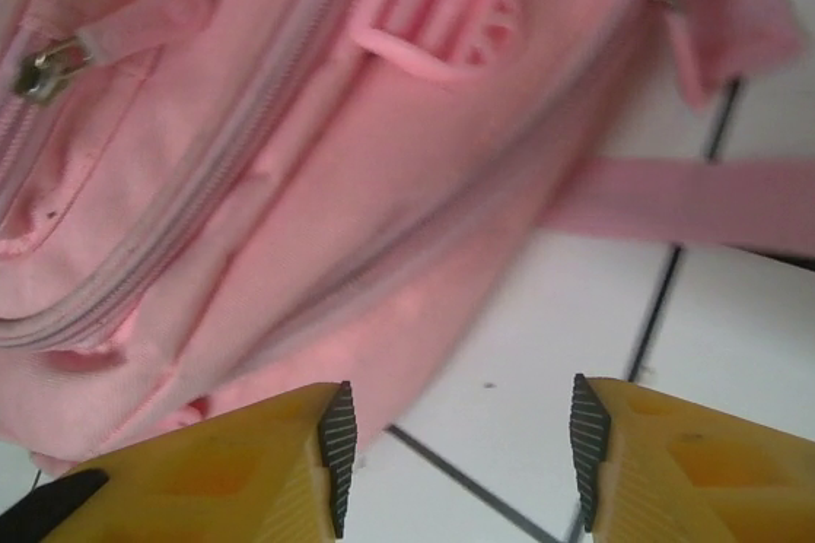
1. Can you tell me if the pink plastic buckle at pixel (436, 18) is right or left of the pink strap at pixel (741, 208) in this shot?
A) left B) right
A) left
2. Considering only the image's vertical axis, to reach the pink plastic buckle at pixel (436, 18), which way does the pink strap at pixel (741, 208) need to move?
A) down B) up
B) up
